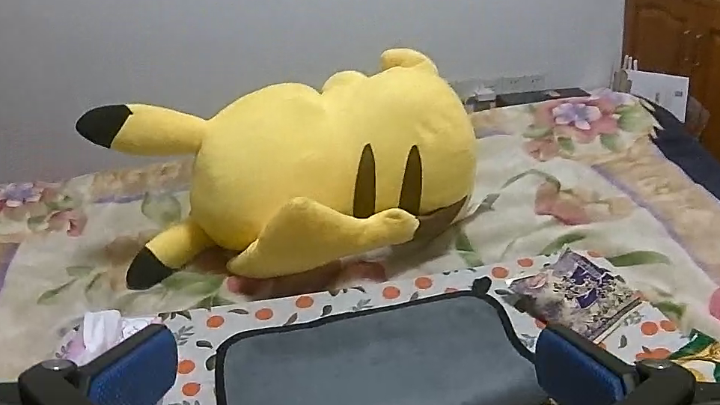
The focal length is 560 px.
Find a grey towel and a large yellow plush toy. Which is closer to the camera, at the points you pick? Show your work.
Grey towel: at (364, 382), depth ~ 50.7 cm
Large yellow plush toy: at (302, 180), depth ~ 68.1 cm
Depths: 50.7 < 68.1
Closer: grey towel
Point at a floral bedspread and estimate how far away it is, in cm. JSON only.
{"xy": [28, 257], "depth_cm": 74.5}
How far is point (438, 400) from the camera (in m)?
0.475
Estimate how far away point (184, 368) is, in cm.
54.9
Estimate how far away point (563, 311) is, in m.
0.563
